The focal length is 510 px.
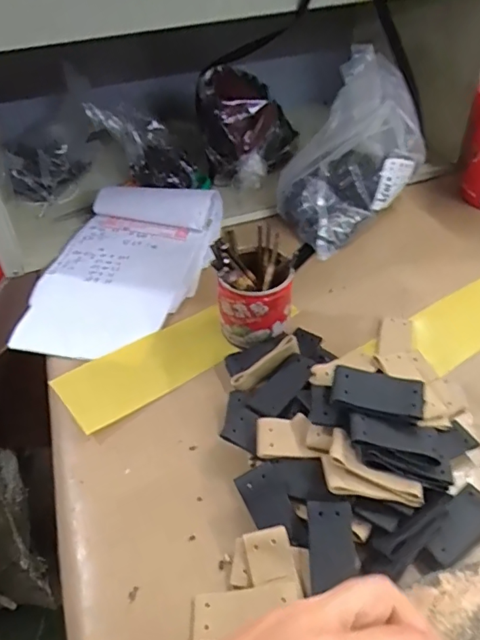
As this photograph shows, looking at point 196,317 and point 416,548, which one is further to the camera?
point 196,317

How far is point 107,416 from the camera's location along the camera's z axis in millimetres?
391

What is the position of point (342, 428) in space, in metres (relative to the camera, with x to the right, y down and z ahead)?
(0.068, 0.072, 0.339)

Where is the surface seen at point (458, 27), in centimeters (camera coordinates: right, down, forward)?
(25.6, -34.3, 59.8)

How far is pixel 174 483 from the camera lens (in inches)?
14.31

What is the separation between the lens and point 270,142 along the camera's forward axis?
0.605 meters

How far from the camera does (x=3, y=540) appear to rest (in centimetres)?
73.8

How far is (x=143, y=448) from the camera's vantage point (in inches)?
15.06

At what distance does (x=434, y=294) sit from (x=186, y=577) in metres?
0.341

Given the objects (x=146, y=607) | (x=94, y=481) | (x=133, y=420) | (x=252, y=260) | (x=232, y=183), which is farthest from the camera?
(x=232, y=183)

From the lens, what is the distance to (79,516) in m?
0.344

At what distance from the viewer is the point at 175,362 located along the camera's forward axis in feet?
1.422

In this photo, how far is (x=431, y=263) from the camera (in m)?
0.523

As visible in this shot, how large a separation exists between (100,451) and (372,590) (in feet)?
0.726

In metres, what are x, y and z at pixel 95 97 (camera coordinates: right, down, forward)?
(-0.187, -0.289, 0.661)

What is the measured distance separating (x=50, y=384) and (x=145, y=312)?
0.145 meters

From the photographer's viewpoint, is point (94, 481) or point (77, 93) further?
point (77, 93)

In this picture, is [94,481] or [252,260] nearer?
[94,481]

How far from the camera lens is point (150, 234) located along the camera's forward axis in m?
0.543

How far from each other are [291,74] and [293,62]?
0.021 m

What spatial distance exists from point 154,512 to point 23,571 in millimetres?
548

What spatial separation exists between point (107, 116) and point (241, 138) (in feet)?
0.514

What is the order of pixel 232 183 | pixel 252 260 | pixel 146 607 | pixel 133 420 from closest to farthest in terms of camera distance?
pixel 146 607
pixel 133 420
pixel 252 260
pixel 232 183
